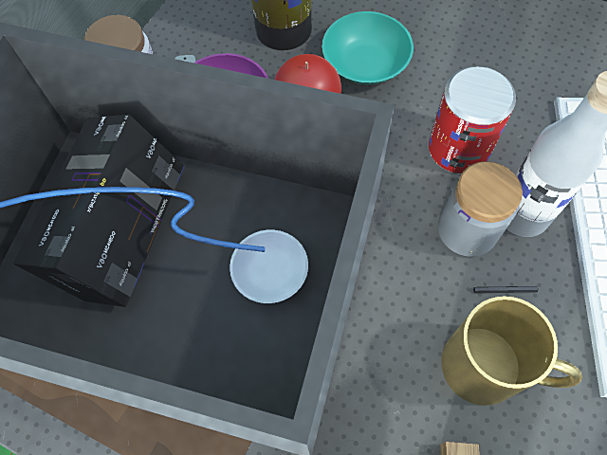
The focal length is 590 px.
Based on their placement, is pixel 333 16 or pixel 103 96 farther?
pixel 333 16

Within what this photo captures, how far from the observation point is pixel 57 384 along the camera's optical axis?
1.971 ft

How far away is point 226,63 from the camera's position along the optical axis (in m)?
0.744

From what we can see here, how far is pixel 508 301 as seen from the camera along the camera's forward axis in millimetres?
526

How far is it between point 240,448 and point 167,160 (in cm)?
31.2

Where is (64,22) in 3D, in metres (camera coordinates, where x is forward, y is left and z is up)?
(0.931, 0.377, 0.324)

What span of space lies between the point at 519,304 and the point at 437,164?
0.741 feet

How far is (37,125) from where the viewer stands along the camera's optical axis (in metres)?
0.664

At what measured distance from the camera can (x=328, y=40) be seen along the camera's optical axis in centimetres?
75.1

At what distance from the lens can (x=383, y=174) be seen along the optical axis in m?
0.697

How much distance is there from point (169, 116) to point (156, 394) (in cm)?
31.6

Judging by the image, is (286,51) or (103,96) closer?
(103,96)

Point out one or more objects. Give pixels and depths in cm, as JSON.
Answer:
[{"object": "box", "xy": [101, 225], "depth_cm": 57.6}, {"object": "bottle", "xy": [568, 154], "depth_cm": 51.9}, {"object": "mug", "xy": [504, 353], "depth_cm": 60.1}]

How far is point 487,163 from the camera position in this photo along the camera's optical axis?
1.911 ft

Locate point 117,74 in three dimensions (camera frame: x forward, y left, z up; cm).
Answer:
(58.6, 18.5, 15.2)

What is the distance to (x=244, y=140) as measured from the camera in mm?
635

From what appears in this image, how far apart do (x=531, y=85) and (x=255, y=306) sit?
1.466ft
